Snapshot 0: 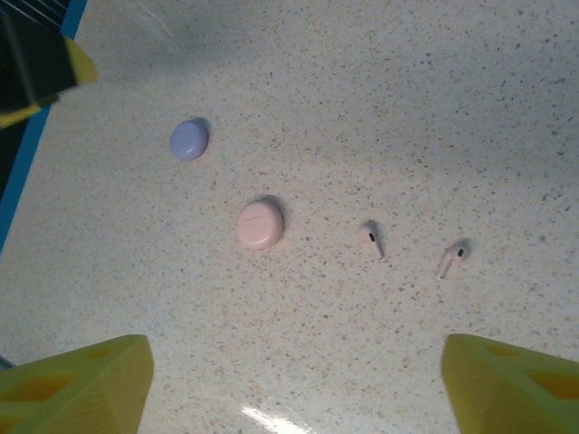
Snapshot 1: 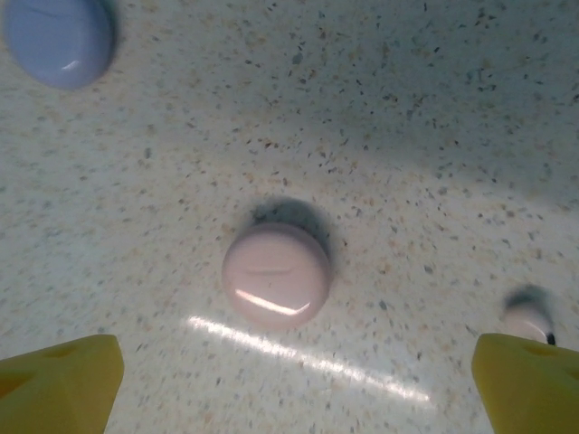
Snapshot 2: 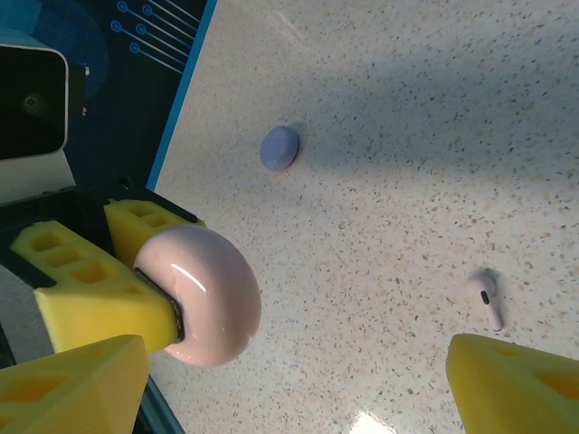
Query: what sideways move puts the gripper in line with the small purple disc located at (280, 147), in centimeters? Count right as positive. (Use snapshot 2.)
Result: -1.4
